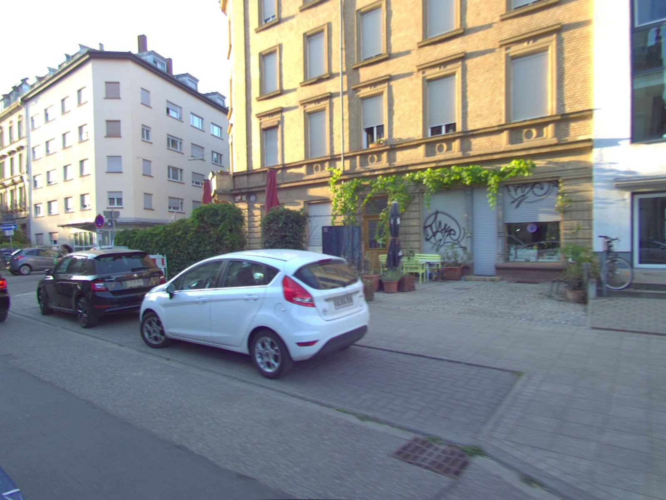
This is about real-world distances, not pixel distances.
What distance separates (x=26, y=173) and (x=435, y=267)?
145 ft

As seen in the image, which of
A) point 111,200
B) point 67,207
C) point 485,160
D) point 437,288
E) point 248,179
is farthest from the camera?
point 67,207

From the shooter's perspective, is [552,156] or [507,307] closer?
[507,307]

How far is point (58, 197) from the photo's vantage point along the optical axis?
1430 inches

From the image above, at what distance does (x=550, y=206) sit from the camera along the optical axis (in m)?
13.7

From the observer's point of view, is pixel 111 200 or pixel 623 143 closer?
pixel 623 143

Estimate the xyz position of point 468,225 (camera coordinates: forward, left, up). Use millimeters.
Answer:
(15070, -4788, 846)

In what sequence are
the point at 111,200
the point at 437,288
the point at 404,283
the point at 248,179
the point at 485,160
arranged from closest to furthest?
the point at 404,283 → the point at 437,288 → the point at 485,160 → the point at 248,179 → the point at 111,200

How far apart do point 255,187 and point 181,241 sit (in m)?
8.21

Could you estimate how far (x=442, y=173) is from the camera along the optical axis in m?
15.2

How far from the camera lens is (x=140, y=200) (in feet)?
109

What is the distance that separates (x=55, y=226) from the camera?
36935 millimetres

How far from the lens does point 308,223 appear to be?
1035 cm

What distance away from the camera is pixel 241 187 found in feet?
71.3

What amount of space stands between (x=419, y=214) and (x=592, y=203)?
17.9 feet

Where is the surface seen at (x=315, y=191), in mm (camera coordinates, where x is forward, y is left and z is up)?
(18902, 819, 2565)

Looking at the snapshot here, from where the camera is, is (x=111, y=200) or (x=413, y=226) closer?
(x=413, y=226)

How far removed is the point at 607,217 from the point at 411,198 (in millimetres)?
6177

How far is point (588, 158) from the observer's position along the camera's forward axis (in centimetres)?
1285

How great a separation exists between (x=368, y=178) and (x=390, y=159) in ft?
3.89

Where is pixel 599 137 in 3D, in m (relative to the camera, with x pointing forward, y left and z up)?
(12.57, -7.70, 3.16)

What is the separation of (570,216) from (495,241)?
2.37 metres

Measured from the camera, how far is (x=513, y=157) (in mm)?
13995
